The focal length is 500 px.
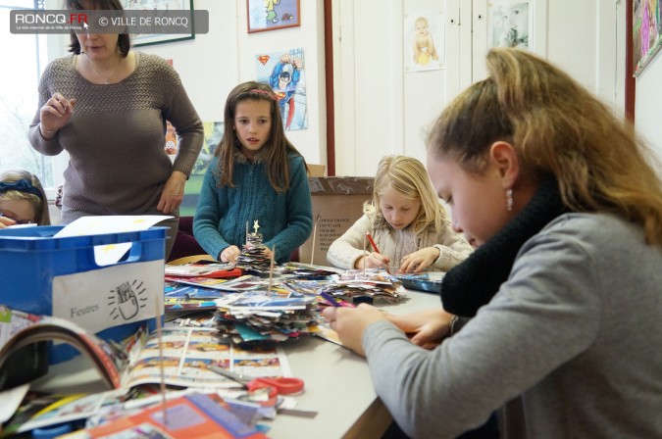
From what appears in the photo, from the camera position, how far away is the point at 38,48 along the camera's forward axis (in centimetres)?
357

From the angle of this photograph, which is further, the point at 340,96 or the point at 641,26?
the point at 340,96

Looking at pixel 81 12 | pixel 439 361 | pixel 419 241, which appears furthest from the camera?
pixel 419 241

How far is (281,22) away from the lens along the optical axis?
3166 mm

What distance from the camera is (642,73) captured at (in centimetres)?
215

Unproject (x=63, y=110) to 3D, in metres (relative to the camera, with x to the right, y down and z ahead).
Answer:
(-0.74, -0.30, 1.38)

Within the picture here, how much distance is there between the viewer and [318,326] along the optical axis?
2.72ft

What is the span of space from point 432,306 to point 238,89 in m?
1.17

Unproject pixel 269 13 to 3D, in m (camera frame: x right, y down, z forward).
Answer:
(-0.40, -1.32, 3.19)

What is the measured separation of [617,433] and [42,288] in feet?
2.45

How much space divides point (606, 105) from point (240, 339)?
618 mm

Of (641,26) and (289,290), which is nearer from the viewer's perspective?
(289,290)

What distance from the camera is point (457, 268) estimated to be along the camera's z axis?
2.29 feet

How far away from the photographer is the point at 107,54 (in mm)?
1551

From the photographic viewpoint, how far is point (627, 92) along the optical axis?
2584 mm

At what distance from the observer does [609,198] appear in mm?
598

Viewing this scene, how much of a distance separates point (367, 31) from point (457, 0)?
0.56 m

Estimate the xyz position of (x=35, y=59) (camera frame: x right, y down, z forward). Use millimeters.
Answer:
(-2110, -1146, 3559)

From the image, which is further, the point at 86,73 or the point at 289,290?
the point at 86,73

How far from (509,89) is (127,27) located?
1.45m

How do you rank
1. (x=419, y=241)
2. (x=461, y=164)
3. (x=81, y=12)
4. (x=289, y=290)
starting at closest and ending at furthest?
(x=461, y=164) → (x=289, y=290) → (x=81, y=12) → (x=419, y=241)

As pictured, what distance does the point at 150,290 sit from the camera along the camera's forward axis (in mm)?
824

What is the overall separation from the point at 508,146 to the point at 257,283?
69 cm
